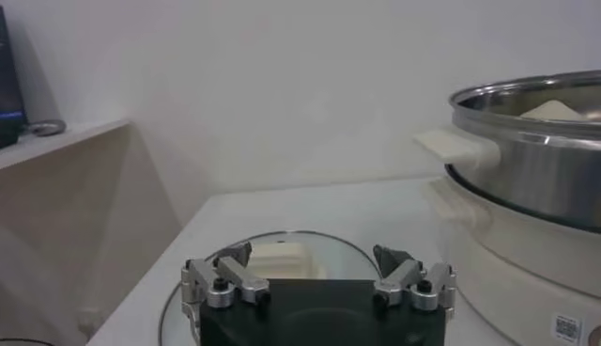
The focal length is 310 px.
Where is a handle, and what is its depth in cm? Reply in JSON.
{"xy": [460, 148], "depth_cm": 25.9}
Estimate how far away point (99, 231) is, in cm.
82.1
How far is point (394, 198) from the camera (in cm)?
58.7
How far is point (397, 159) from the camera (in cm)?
65.7
